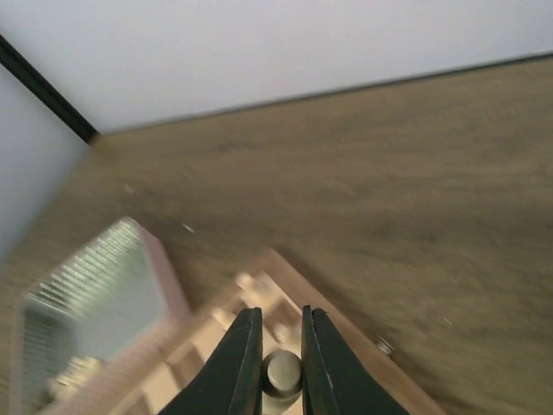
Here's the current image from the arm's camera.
How far from the camera would you say the surface at (362, 336) is (centimetres)? -> Approx. 26 cm
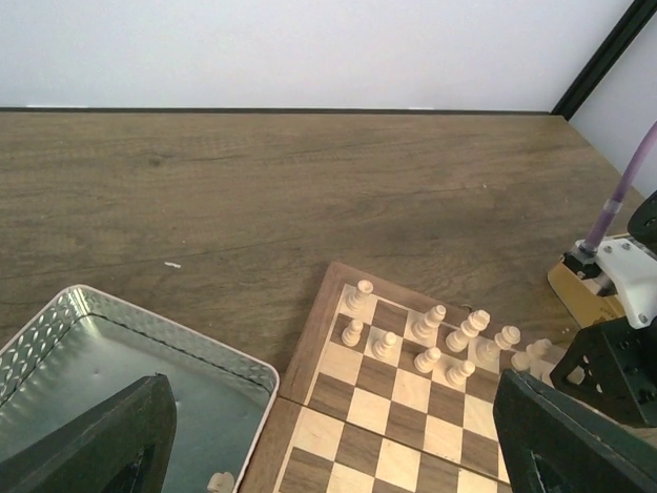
How far from the camera would you say the surface at (437, 300) is (centimetres)? -> Approx. 43 cm
